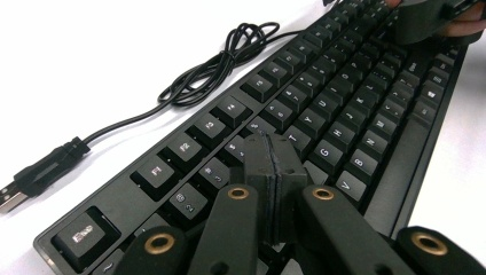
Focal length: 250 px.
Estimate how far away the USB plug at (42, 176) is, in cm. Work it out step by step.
Physical span ≈ 1.3 cm
Edges: (34, 163), (48, 186)
Apparent span = √((48 - 34)² + (186 - 163)²) = 27 px
Distance from the camera = focal length × physical span / apparent span = 250 × 1.3 / 27 = 12.0 cm
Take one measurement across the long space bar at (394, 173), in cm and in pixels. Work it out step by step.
Physical span ≈ 1.6 cm
Edges: (385, 170), (411, 180)
Apparent span = √((411 - 385)² + (180 - 170)²) = 28 px
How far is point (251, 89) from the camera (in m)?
0.163
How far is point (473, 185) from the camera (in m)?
0.168
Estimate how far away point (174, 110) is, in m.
0.170
